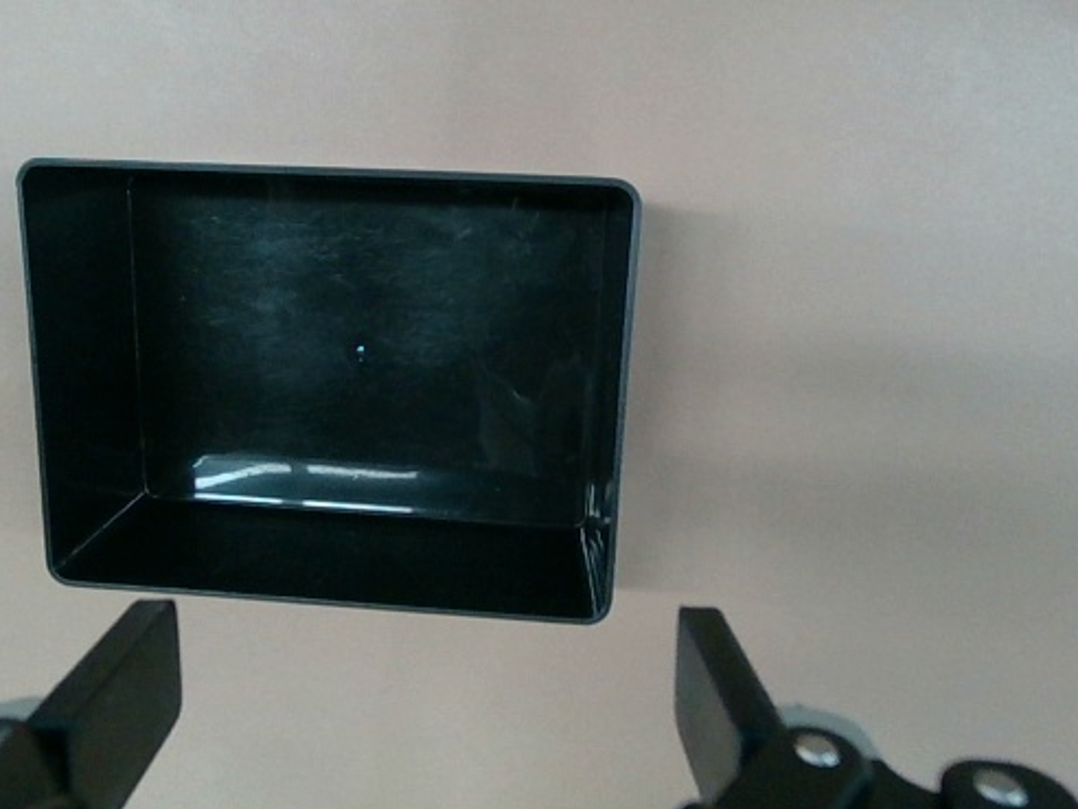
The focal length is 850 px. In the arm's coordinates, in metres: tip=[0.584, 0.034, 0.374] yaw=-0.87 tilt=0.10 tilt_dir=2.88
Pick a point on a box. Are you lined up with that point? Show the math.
Box: pixel (334, 386)
Spot straight below the gripper: (517, 312)
Error right in the picture ≈ -0.119 m
Error up in the picture ≈ -0.049 m
Picture right, in the arm's axes = (cos(yaw), sin(yaw)) = (cos(-0.87), sin(-0.87)) = (0.645, -0.764)
Picture up, in the arm's axes = (-sin(yaw), cos(yaw)) = (0.764, 0.645)
Move = error right * picture right + error up * picture up = -0.119 * (0.645, -0.764) + (-0.049) * (0.764, 0.645) = (-0.114, 0.059) m
Goal = tip + move = (0.584, 0.034) + (-0.114, 0.059) = (0.470, 0.093) m
Distance to move = sqrt((-0.114)^2 + 0.059^2) = 0.128 m
Lined up (within 0.02 m)? 0.128 >= 0.02, so no
